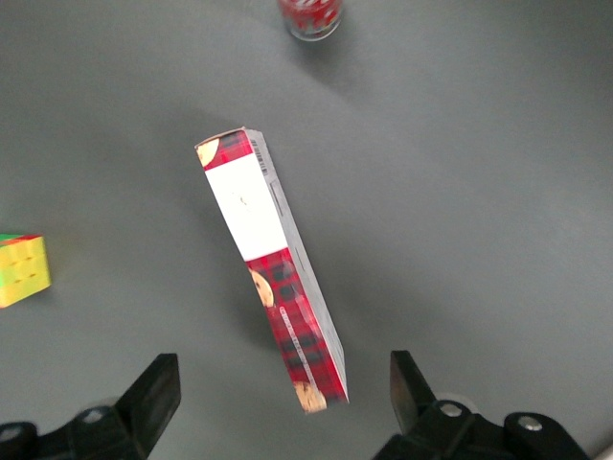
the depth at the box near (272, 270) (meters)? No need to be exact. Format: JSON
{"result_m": 0.27}
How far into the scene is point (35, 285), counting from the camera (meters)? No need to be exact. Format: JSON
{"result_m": 0.36}
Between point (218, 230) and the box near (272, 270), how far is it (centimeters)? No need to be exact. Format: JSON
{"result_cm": 10}
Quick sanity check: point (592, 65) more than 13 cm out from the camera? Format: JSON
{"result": true}
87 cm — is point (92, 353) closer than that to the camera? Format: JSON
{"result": true}
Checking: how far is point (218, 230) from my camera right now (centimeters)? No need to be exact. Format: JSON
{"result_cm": 35}
